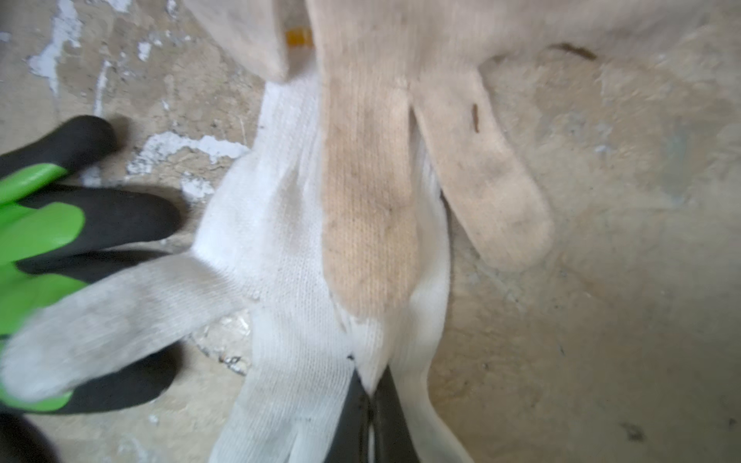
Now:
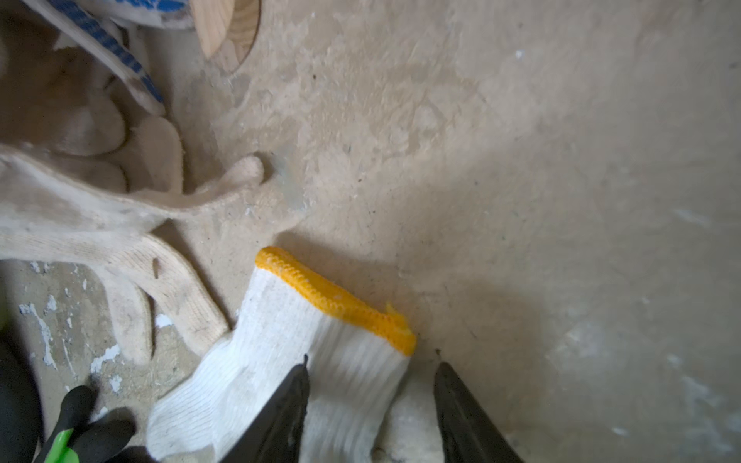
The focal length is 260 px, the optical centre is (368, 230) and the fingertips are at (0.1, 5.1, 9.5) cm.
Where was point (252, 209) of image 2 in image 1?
[609, 151]
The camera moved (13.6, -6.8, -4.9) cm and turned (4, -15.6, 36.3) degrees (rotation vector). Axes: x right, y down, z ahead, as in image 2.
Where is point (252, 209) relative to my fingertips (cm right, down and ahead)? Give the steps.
In image 1: (609, 151)
Lens distortion: small
Without the rotation = (609, 151) rotated by (-4, 15.6, -36.3) degrees = (634, -36)
Disparity in x = 634 - 252 = 382 px
Pixels from centre = 634 - 368 = 266 px
Depth = (focal length * move right - pixels from centre * move ahead) / disparity = (260 * 13.6 - 266 * (-4.9)) / 382 = (3536 - (-1303.4)) / 382 = 4839.4 / 382 = 12.7 cm
Right of the camera = (x - centre x) * depth / focal length = (252 - 368) * 12.7 / 260 = -5.7 cm
Down from the camera = (y - centre y) * depth / focal length = (209 - 230) * 12.7 / 260 = -1.0 cm
Offset = (right, down, depth) - fingertips = (-5.7, -1.0, 12.7) - (0.1, 5.1, 9.5) = (-5.8, -6.1, 3.2) cm
Between the fingers? no
